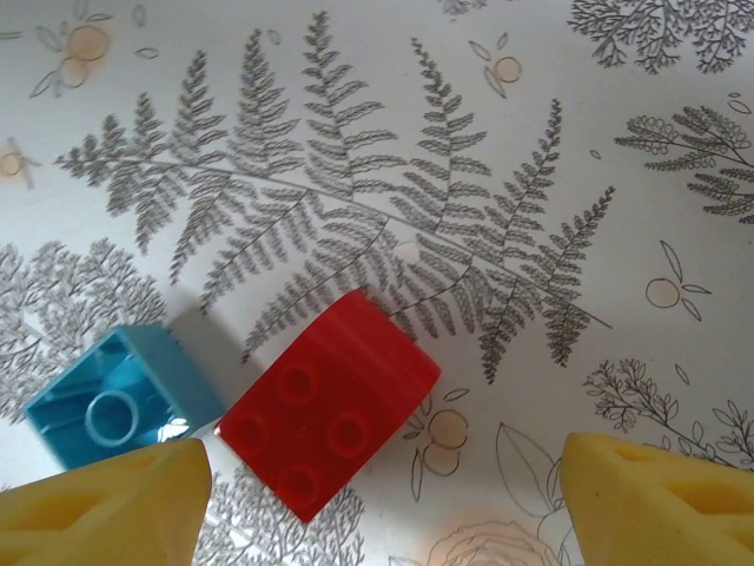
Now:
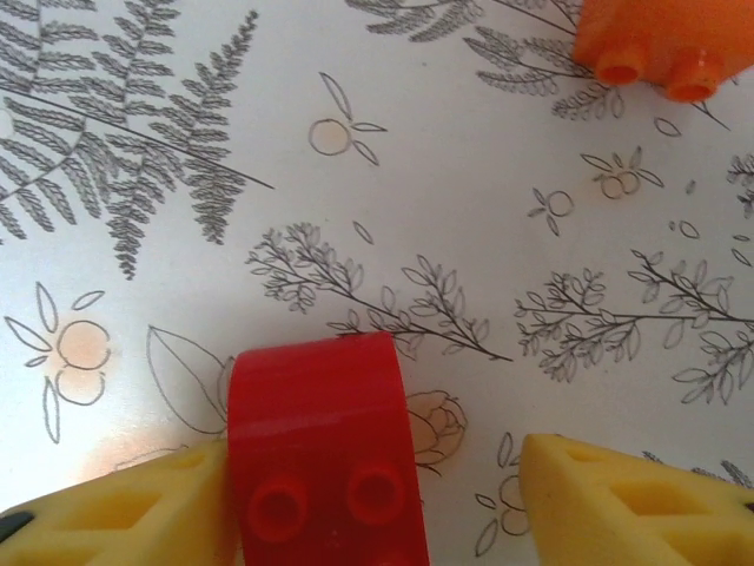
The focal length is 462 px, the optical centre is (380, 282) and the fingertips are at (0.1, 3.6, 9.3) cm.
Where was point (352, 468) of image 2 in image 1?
out of view
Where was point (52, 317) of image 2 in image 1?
[427, 404]
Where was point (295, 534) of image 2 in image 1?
out of view
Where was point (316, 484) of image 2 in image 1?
out of view
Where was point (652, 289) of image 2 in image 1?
out of view
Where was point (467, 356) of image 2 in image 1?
out of view
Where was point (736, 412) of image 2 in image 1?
out of view
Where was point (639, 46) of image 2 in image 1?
out of view
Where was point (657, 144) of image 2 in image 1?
out of view
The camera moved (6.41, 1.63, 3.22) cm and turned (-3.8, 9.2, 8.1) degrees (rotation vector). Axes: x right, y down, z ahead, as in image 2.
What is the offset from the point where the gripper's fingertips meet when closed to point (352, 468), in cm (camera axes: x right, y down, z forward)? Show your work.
In image 1: out of view, so can't triangulate
Depth by eye ≈ 7.5 cm
Right of the camera = (x - centre x) × depth / focal length = (352 - 380) × 7.5 / 462 = -0.5 cm
Down from the camera = (y - centre y) × depth / focal length = (468 - 282) × 7.5 / 462 = 3.0 cm
Offset = (right, down, depth) - fingertips = (-0.5, 3.0, 7.5) - (0.1, 3.6, 9.3) = (-0.6, -0.6, -1.8) cm
Between the fingers? maybe
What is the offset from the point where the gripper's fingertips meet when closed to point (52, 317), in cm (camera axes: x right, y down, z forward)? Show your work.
In image 1: (427, 404)
Lens distortion: small
Without the rotation = (427, 404) rotated by (3.8, -9.2, -8.1) degrees = (367, 369)
Parallax in x = 367 - 52 = 315 px
Pixels from centre = 367 - 380 = -13 px
Depth = (focal length × move right - pixels from centre × move ahead) / parallax = (462 × 6.41 - (-13) × 3.22) / 315 = (2961.42 - (-41.86)) / 315 = 3003.28 / 315 = 9.5 cm
Right of the camera = (x - centre x) × depth / focal length = (52 - 380) × 9.5 / 462 = -6.7 cm
Down from the camera = (y - centre y) × depth / focal length = (317 - 282) × 9.5 / 462 = 0.7 cm
Offset = (right, down, depth) - fingertips = (-6.7, 0.7, 9.5) - (0.1, 3.6, 9.3) = (-6.8, -2.9, 0.2) cm
Between the fingers? no
